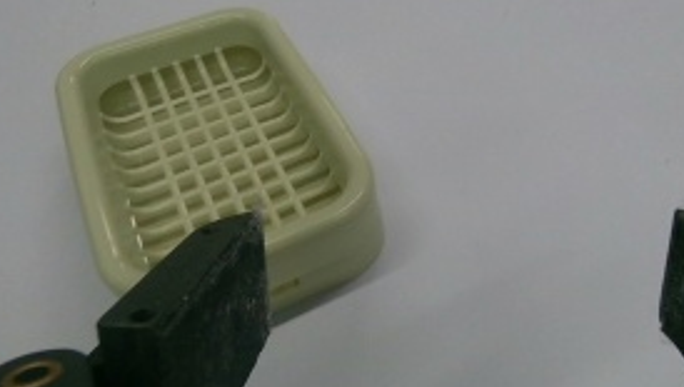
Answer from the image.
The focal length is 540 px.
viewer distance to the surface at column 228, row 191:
7.6 in
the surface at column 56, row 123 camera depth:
9.7 in
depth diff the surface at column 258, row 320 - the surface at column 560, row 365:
-2.4 in
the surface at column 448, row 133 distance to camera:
8.7 in
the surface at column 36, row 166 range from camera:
9.1 in
